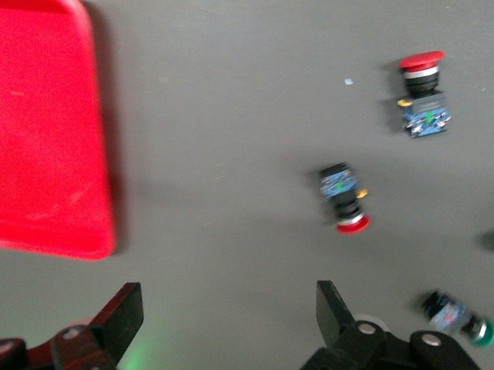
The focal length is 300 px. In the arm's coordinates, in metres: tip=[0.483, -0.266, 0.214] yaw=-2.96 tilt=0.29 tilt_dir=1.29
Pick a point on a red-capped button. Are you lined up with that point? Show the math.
Red-capped button: pixel (419, 62)
Spot straight below the gripper: (264, 178)
Offset right in the image ≈ 0.147 m
Offset up in the image ≈ 0.130 m
Image right, in the arm's axes = (cos(yaw), sin(yaw)) = (cos(-2.96), sin(-2.96)) = (-0.984, -0.181)
Image up, in the arm's axes = (-sin(yaw), cos(yaw)) = (0.181, -0.984)
Move = offset right × image right + offset up × image up = 0.147 × (-0.984, -0.181) + 0.130 × (0.181, -0.984) = (-0.121, -0.155) m
New position = tip + move = (0.483, -0.266) + (-0.121, -0.155) = (0.362, -0.421) m
Length of the move = √((-0.121)² + (-0.155)²) = 0.197 m
Lined up (within 0.02 m)? 0.197 ≥ 0.02, so no
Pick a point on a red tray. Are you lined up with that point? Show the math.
Red tray: pixel (55, 207)
Spot straight below the gripper: (264, 178)
Offset right in the image ≈ -0.302 m
Offset up in the image ≈ -0.053 m
Image right, in the arm's axes = (cos(yaw), sin(yaw)) = (cos(-2.96), sin(-2.96)) = (-0.984, -0.181)
Image up, in the arm's axes = (-sin(yaw), cos(yaw)) = (0.181, -0.984)
Move = offset right × image right + offset up × image up = -0.302 × (-0.984, -0.181) + (-0.053) × (0.181, -0.984) = (0.288, 0.107) m
New position = tip + move = (0.483, -0.266) + (0.288, 0.107) = (0.771, -0.159) m
Length of the move = √(0.288² + 0.107²) = 0.307 m
Lined up (within 0.02 m)? 0.307 ≥ 0.02, so no
